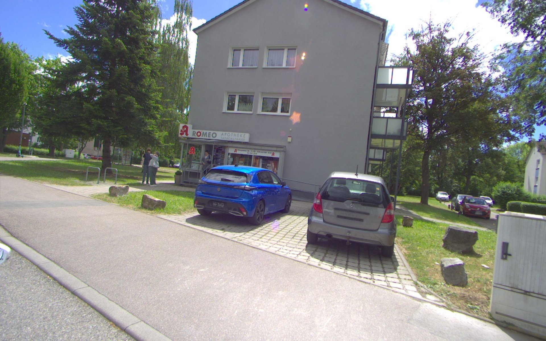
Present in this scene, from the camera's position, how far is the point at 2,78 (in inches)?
901

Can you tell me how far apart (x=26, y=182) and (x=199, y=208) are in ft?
23.9

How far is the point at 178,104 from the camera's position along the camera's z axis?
27.0 meters

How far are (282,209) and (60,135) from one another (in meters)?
14.9

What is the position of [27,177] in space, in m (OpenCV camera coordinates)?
(-9.55, -0.03, 10.87)

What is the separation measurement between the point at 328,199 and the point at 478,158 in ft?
202

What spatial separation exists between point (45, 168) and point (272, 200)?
1553cm

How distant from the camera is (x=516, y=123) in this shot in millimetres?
5812

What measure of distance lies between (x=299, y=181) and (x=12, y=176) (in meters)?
11.9

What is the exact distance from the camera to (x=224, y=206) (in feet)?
22.9

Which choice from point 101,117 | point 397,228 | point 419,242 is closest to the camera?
point 397,228

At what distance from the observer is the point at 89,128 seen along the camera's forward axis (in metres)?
14.7

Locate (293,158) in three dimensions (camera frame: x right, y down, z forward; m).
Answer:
(1.15, -1.07, 16.38)

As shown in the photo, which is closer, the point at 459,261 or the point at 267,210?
the point at 459,261

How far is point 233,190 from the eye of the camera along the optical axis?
6.81 meters

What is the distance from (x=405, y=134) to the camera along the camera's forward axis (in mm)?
15062

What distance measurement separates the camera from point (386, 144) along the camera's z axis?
17.1m

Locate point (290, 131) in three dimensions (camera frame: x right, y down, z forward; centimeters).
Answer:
(96, -263, 1649)

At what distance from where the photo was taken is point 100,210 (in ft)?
22.5

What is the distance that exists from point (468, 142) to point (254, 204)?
877 inches

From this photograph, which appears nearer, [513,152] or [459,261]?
[459,261]

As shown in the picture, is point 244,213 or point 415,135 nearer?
point 244,213

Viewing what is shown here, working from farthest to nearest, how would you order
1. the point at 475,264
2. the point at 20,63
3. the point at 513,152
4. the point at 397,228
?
the point at 513,152, the point at 20,63, the point at 475,264, the point at 397,228
